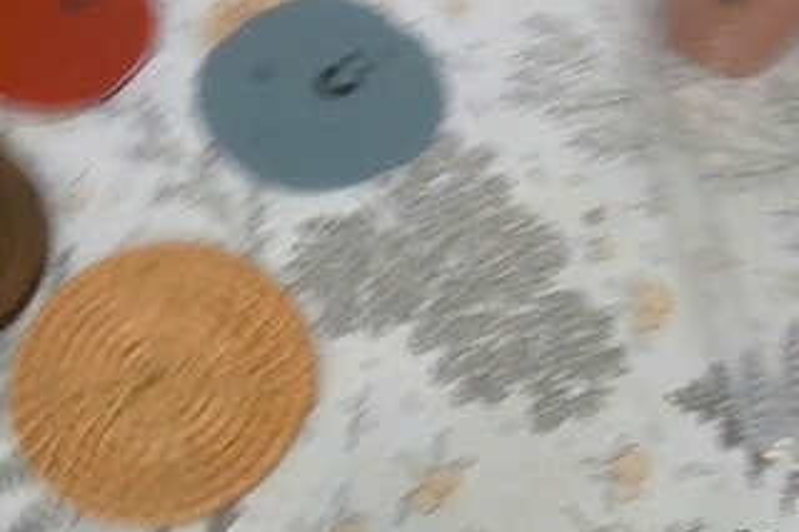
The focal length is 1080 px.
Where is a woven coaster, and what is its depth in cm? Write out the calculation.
Position in the image: (166, 360)
Edge pixels: (56, 490), (268, 278)
Span in pixels = sqrt((268 - 56)**2 + (490 - 278)**2) = 300 px
Physical span ~ 9.7 cm
Depth = focal length * physical span / span in pixels = 1080 * 9.7 / 300 = 34.9 cm
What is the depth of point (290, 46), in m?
0.398
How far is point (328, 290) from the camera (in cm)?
36.8
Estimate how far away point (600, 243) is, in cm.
37.4
